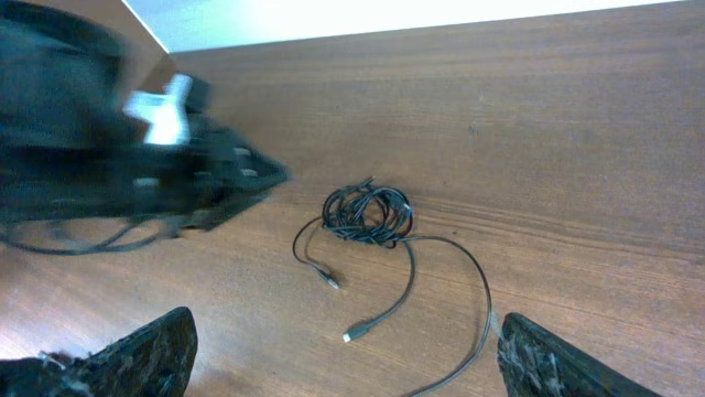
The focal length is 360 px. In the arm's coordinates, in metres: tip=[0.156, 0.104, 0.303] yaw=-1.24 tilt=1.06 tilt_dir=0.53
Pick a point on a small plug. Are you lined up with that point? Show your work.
Small plug: at (329, 280)
Going straight down, the gripper lands: below the picture
Offset right in the picture ~ -0.139 m
Offset up in the picture ~ 0.147 m
Picture right, in the arm's axes = (cos(yaw), sin(yaw)) = (cos(-1.24), sin(-1.24)) = (0.325, -0.946)
Picture up, in the arm's axes = (-sin(yaw), cos(yaw)) = (0.946, 0.325)
Move = offset right * picture right + offset up * picture up = -0.139 * (0.325, -0.946) + 0.147 * (0.946, 0.325) = (0.094, 0.179) m
Target = tip + move = (0.156, 0.104) + (0.094, 0.179) = (0.250, 0.283) m
Length of the move = sqrt(0.094**2 + 0.179**2) = 0.202 m
Lined up (within 0.02 m)? 0.202 >= 0.02, so no
